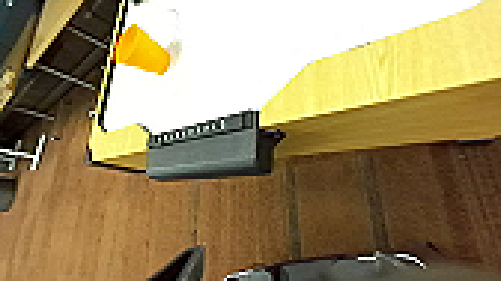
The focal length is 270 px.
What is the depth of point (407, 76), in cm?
20.2
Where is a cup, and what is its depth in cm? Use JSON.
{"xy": [144, 49], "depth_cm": 46.1}
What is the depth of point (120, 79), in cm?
63.9
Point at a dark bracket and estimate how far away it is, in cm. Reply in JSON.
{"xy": [204, 144], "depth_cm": 34.7}
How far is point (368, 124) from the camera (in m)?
0.26
